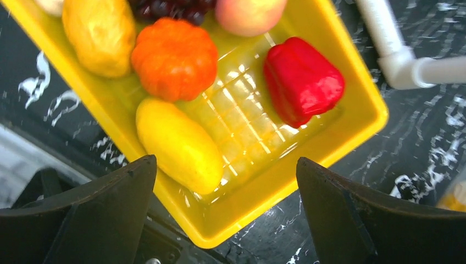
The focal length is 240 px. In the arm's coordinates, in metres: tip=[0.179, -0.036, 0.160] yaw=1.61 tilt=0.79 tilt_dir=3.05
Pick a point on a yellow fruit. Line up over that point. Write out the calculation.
Yellow fruit: pixel (175, 139)
Spot straight below the gripper: (213, 141)
Error right in the image ~ -0.037 m
Error up in the image ~ 0.004 m
Image right, in the arm's axes = (cos(yaw), sin(yaw)) = (cos(1.61), sin(1.61)) = (-0.039, 0.999)
Image up, in the arm's axes = (-sin(yaw), cos(yaw)) = (-0.999, -0.039)
Move = error right * image right + error up * image up = -0.037 * (-0.039, 0.999) + 0.004 * (-0.999, -0.039) = (-0.003, -0.037) m
New position = tip + move = (0.179, -0.036) + (-0.003, -0.037) = (0.176, -0.073) m
Length of the move = sqrt((-0.003)**2 + (-0.037)**2) = 0.037 m
Lined up to begin with (within 0.02 m)? 0.037 >= 0.02, so no
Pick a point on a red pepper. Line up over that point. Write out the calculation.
Red pepper: pixel (305, 81)
Spot straight below the gripper: (213, 141)
Error right in the image ~ 0.087 m
Error up in the image ~ 0.061 m
Image right, in the arm's axes = (cos(yaw), sin(yaw)) = (cos(1.61), sin(1.61)) = (-0.039, 0.999)
Image up, in the arm's axes = (-sin(yaw), cos(yaw)) = (-0.999, -0.039)
Move = error right * image right + error up * image up = 0.087 * (-0.039, 0.999) + 0.061 * (-0.999, -0.039) = (-0.064, 0.085) m
New position = tip + move = (0.179, -0.036) + (-0.064, 0.085) = (0.115, 0.049) m
Length of the move = sqrt((-0.064)**2 + 0.085**2) = 0.106 m
Lined up to begin with (within 0.02 m)? 0.106 >= 0.02, so no
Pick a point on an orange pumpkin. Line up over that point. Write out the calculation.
Orange pumpkin: pixel (175, 53)
Spot straight below the gripper: (213, 141)
Error right in the image ~ -0.035 m
Error up in the image ~ 0.083 m
Image right, in the arm's axes = (cos(yaw), sin(yaw)) = (cos(1.61), sin(1.61)) = (-0.039, 0.999)
Image up, in the arm's axes = (-sin(yaw), cos(yaw)) = (-0.999, -0.039)
Move = error right * image right + error up * image up = -0.035 * (-0.039, 0.999) + 0.083 * (-0.999, -0.039) = (-0.082, -0.038) m
New position = tip + move = (0.179, -0.036) + (-0.082, -0.038) = (0.097, -0.074) m
Length of the move = sqrt((-0.082)**2 + (-0.038)**2) = 0.090 m
Lined up to begin with (within 0.02 m)? 0.090 >= 0.02, so no
